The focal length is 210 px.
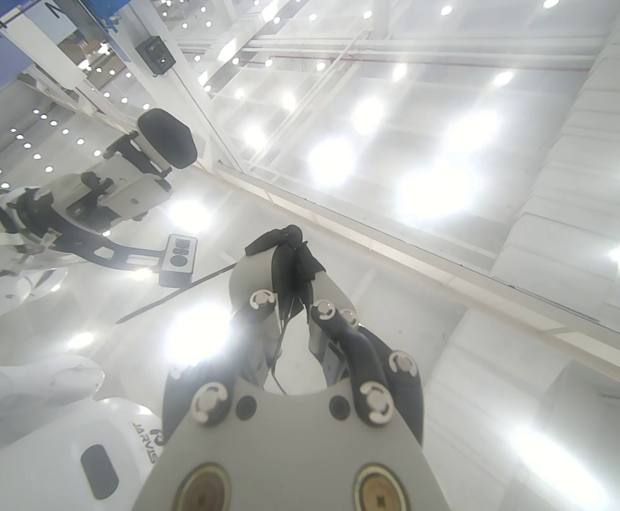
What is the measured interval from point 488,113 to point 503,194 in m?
1.357

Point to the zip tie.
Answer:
(193,284)

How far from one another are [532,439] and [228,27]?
968.1cm

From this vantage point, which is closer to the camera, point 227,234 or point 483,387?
point 483,387

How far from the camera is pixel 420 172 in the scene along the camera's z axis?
139.47 inches

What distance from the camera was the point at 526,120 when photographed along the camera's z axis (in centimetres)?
317.6

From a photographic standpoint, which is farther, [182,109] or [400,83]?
[182,109]

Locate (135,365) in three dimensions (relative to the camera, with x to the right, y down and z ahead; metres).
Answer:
(-2.919, 1.995, 3.872)

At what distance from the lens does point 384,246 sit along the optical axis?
11.598 ft

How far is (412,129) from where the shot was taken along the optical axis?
370.5cm

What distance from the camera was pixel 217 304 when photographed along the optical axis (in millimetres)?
4107

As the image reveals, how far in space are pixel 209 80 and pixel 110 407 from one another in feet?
24.282

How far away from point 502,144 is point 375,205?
1948 mm

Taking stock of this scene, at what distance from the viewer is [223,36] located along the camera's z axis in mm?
5286

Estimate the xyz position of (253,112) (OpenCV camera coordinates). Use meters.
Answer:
(-1.122, -3.556, 5.429)

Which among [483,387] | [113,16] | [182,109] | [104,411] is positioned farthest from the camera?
[182,109]

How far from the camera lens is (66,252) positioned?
0.206 meters

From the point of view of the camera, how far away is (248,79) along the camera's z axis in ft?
18.384
